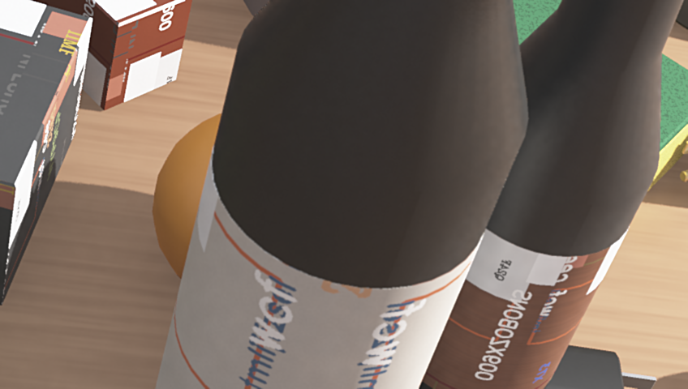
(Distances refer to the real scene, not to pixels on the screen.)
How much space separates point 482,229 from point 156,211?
0.180 m

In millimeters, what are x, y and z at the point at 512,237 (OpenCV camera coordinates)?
(50, 13, 485)

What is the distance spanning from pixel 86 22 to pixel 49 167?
0.178 ft

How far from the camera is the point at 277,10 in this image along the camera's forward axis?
398 millimetres

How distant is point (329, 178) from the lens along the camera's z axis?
389mm

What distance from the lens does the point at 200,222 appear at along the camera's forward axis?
0.442 meters

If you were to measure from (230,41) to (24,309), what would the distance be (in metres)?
0.175

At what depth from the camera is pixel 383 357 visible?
1.437ft

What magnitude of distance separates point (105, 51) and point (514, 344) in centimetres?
21.4

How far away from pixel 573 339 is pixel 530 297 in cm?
13.0

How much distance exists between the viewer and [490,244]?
49.1cm

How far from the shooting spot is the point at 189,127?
65.7 centimetres

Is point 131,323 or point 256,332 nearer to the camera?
point 256,332

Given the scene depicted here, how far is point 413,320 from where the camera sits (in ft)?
1.414

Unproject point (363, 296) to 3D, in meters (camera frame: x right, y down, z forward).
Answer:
(0.005, 0.026, 0.416)

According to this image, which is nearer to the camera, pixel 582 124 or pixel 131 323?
pixel 582 124

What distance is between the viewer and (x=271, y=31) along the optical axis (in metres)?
0.396

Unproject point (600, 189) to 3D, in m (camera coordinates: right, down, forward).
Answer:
(0.074, -0.002, 0.471)

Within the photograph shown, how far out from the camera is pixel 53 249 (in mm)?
597

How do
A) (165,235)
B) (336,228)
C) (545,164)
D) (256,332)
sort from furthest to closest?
(165,235) > (545,164) > (256,332) > (336,228)

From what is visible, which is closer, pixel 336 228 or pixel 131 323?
pixel 336 228

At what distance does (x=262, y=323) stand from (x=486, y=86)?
92 millimetres

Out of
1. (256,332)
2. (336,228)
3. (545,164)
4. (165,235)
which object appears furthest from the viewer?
(165,235)
